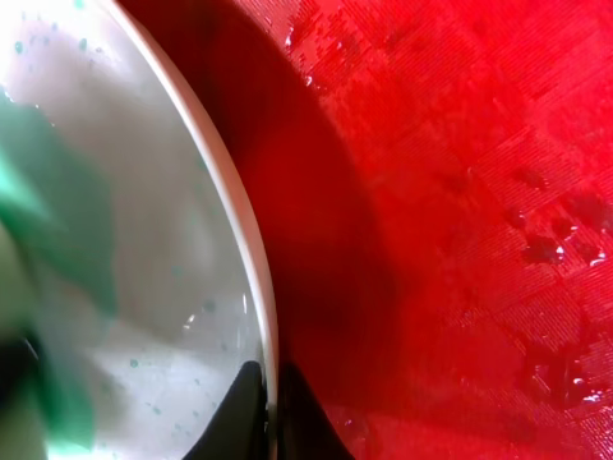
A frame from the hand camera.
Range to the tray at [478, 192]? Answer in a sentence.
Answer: The distance between the lens and the tray at [478, 192] is 0.075 m.
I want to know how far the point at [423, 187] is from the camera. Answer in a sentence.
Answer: The z-distance from the camera to the point at [423, 187] is 0.078 m.
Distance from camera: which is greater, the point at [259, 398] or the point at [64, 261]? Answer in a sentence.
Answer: Of the pair the point at [259, 398] and the point at [64, 261], the one farther out is the point at [64, 261].
